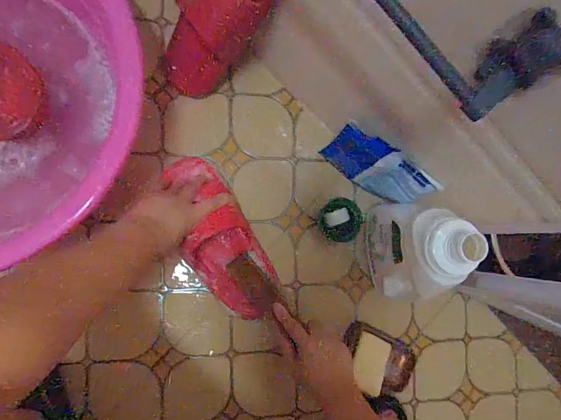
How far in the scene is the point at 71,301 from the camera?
0.50 meters

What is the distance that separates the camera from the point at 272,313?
1.859 ft

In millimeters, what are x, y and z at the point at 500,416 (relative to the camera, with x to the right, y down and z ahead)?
(404, 380, 614)

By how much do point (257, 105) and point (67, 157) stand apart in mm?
290

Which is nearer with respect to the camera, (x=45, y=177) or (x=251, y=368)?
(x=45, y=177)

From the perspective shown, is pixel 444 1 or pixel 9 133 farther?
pixel 444 1

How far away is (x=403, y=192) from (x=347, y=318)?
224mm

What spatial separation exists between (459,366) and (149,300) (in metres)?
0.54

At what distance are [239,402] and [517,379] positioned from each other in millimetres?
499

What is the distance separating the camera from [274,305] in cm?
56.8

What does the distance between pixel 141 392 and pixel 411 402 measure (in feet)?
1.46

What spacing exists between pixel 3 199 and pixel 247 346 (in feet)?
1.30

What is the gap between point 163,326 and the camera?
0.55m

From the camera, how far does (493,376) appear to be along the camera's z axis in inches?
24.86

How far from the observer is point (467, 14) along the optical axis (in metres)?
0.58

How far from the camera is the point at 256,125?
0.61 m

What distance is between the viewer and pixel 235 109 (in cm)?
60.2

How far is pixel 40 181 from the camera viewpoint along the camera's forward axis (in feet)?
1.64

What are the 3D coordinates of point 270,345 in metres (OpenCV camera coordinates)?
(-0.016, 0.220, 0.564)

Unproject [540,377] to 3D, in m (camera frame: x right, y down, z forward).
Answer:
(0.468, 0.303, 0.605)
